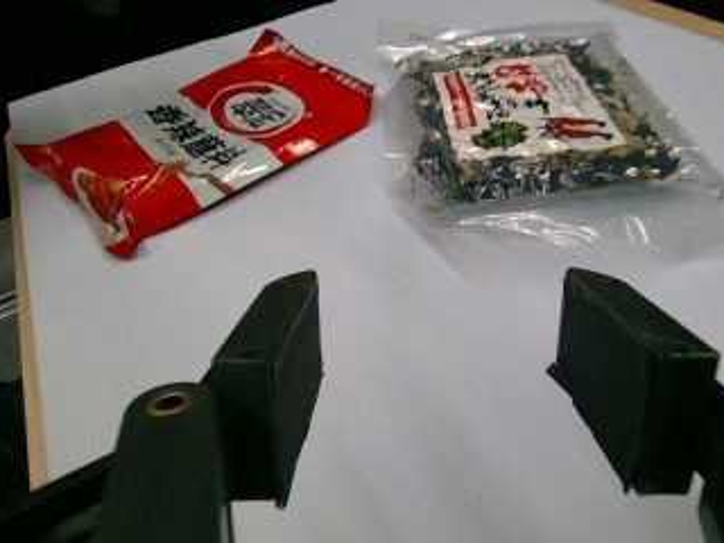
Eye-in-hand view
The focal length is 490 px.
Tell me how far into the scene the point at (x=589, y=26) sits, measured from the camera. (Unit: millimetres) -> 388 mm
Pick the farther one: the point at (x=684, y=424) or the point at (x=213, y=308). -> The point at (x=213, y=308)
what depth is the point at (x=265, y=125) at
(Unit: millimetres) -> 361 mm
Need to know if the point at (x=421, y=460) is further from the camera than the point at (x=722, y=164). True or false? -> False
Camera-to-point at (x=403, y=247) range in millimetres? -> 262 mm
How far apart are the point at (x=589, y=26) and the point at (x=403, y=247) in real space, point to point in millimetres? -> 280 mm
